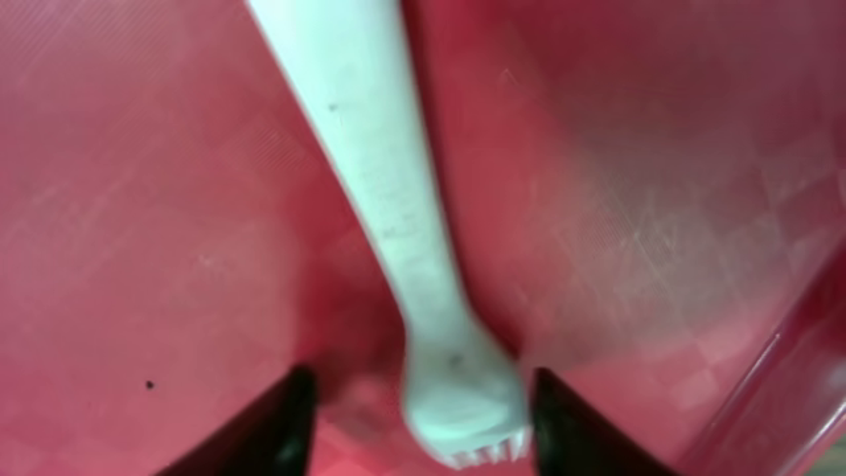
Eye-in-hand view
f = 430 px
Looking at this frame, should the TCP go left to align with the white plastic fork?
yes
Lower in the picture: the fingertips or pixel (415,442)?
pixel (415,442)
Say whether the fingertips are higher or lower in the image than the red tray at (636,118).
lower
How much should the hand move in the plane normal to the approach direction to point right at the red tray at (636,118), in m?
0.039 to the right / 0.058 up
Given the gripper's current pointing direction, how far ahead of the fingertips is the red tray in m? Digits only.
0.007
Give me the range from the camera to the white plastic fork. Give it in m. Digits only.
0.062
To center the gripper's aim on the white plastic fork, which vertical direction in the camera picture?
up
